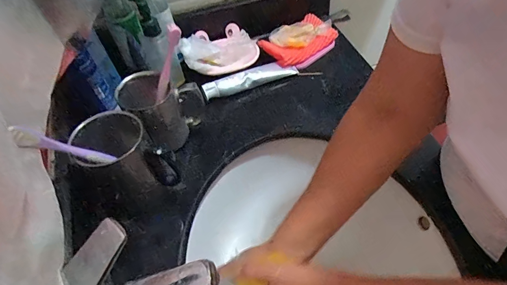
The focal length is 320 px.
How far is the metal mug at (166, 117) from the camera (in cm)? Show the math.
Endpoints: (125, 78), (185, 144)
Physical size ≈ 13.4 cm
Size in the image = √((185 − 125)² + (144 − 78)²) = 89 px
Distance = focal length × physical size ÷ size in the image = 320 × 13.4 ÷ 89 = 48.2 cm
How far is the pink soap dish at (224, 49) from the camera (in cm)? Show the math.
Endpoints: (183, 59), (256, 42)
Physical size ≈ 14.1 cm
Size in the image = √((256 − 183)² + (59 − 42)²) = 75 px
Distance = focal length × physical size ÷ size in the image = 320 × 14.1 ÷ 75 = 60.2 cm
